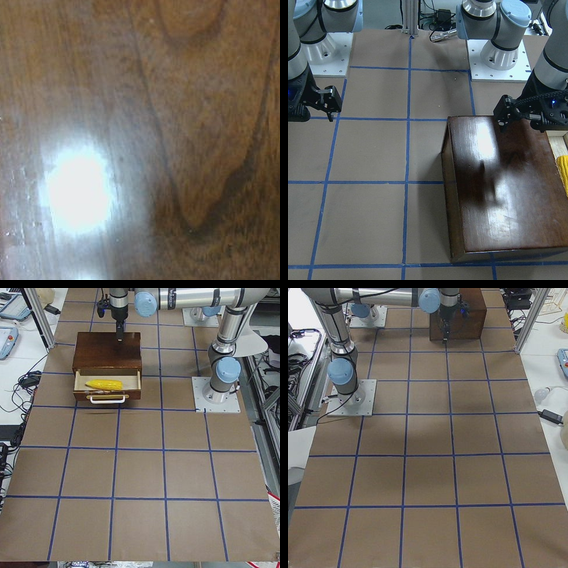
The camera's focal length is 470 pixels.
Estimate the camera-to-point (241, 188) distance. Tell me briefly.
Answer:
Estimated at 21.5 centimetres.
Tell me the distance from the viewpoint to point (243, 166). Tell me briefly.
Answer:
The camera is 21.4 centimetres from point (243, 166).
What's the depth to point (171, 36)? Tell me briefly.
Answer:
Somewhere near 21.4 centimetres.
